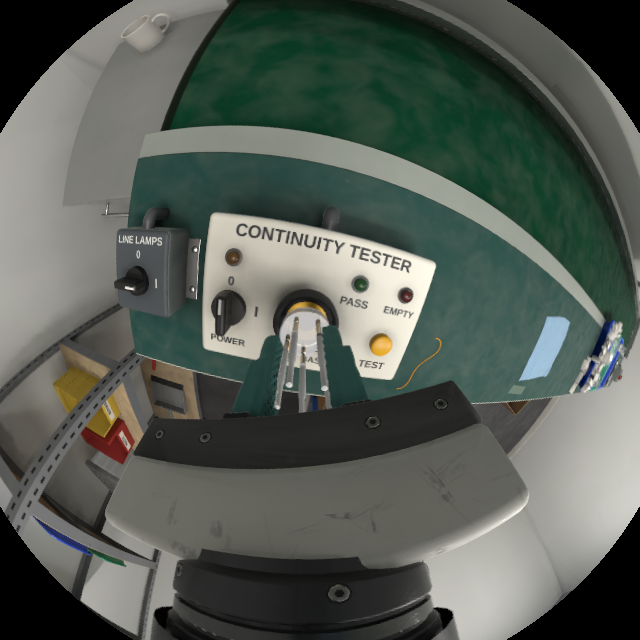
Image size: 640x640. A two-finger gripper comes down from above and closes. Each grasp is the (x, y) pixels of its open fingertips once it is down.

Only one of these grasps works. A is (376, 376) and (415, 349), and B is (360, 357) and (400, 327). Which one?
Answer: B

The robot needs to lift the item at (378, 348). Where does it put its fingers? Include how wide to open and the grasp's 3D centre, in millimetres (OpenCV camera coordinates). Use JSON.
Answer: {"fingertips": [[360, 354], [399, 331]], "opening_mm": 43, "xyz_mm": [56, 22, 201]}

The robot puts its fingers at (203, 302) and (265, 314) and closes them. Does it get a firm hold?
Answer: Yes

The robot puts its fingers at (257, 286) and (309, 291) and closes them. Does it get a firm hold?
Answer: No

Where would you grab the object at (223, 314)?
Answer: [[211, 306], [256, 313]]

